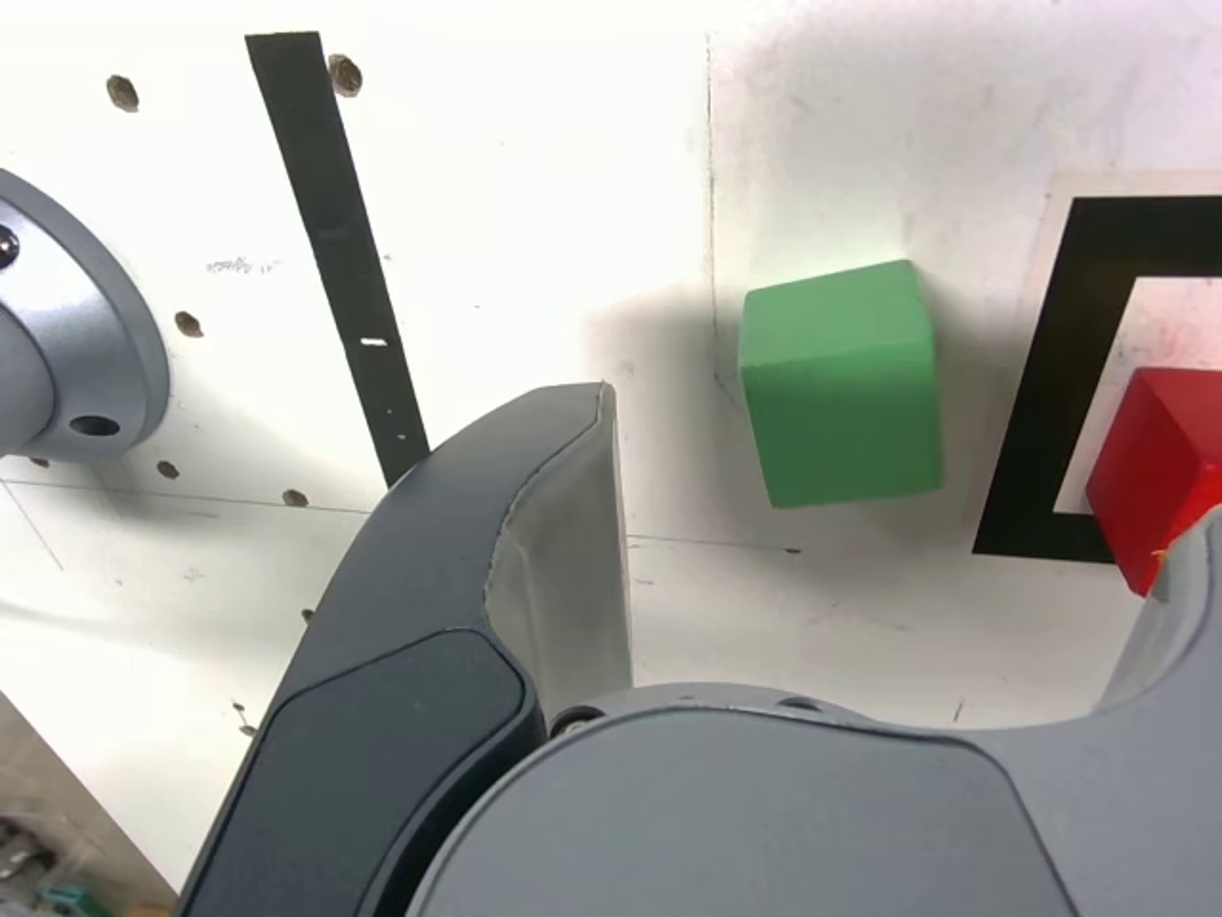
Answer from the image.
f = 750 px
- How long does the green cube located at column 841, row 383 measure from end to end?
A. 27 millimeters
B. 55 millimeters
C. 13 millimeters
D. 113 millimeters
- B.
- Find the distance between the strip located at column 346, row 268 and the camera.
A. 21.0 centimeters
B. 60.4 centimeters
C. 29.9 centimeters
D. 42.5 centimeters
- A.
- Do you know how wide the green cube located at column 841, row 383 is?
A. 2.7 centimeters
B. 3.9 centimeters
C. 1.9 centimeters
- B.
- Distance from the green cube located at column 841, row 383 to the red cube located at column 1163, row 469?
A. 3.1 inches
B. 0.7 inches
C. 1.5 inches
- A.
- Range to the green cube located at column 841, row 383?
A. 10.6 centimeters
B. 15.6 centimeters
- B.
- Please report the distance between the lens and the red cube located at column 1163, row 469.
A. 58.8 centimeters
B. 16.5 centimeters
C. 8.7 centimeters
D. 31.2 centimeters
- B.
